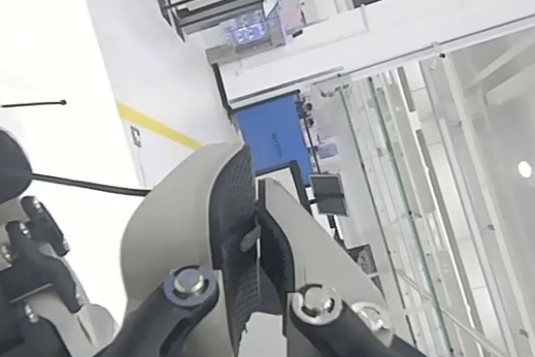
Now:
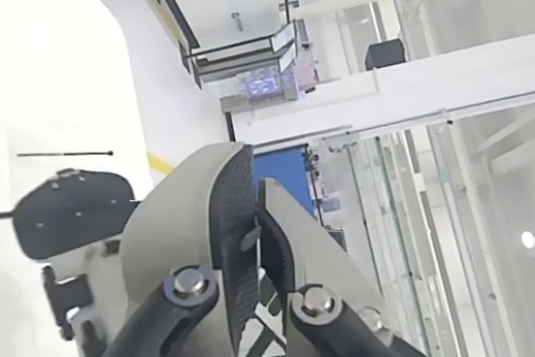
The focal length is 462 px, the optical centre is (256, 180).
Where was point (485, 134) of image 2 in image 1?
[479, 66]
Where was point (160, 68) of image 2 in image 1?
[134, 20]
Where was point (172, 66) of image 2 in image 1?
[150, 18]
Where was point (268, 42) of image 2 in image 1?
out of view
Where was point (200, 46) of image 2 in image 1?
out of view
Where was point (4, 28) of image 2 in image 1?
out of view
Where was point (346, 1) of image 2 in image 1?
out of view
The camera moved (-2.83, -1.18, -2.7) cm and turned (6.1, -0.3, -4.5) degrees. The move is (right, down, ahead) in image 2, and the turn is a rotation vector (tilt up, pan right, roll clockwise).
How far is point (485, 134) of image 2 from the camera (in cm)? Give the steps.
In image 1: (479, 66)
Lens distortion: small
Corrected for the turn = (479, 66) rotated by (-6.1, 0.3, 4.5) degrees = (484, 134)
Disparity in x = 484 - 485 = -1 px, too small to triangulate
Estimated depth ~ 488.1 cm
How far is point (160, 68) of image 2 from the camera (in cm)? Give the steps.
In image 1: (134, 20)
Lens distortion: small
Corrected for the turn = (134, 20) rotated by (-6.1, 0.3, 4.5) degrees = (151, 65)
Disparity in x = 151 - 160 = -9 px, too small to triangulate
Estimated depth ~ 311.9 cm
